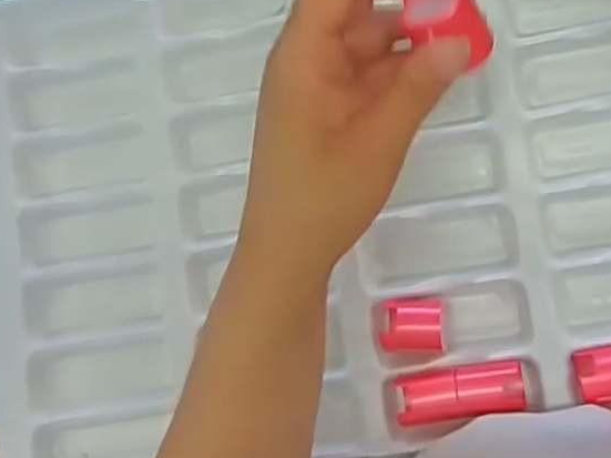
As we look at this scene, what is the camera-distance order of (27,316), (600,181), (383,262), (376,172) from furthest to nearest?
(27,316) → (383,262) → (600,181) → (376,172)

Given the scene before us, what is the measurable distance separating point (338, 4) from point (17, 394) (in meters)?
0.34

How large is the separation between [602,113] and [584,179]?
0.04 metres

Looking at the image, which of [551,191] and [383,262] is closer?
[551,191]

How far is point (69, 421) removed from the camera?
480 mm

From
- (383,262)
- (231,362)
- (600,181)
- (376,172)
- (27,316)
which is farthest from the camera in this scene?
(27,316)

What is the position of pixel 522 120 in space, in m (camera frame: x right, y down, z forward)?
(0.127, -0.063, 0.394)

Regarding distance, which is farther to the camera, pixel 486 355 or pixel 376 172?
pixel 486 355

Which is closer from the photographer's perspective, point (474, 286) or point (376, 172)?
point (376, 172)

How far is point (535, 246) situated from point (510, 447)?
0.12 metres

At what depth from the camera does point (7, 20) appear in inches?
19.18

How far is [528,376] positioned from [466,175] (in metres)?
0.12

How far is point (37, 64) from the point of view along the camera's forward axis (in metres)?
0.48

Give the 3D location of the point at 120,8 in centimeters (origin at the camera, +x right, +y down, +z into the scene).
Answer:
(-11.7, -14.4, 46.7)

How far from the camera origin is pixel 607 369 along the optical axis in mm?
373

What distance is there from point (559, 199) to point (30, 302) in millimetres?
332

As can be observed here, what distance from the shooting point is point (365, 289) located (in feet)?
1.40

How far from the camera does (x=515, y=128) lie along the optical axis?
394mm

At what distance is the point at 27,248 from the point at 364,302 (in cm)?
21.8

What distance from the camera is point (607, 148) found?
395 mm

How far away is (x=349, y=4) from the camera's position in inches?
10.53

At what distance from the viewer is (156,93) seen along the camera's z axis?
1.539 feet

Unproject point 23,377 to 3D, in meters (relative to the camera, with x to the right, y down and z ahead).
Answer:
(-0.168, 0.088, 0.481)
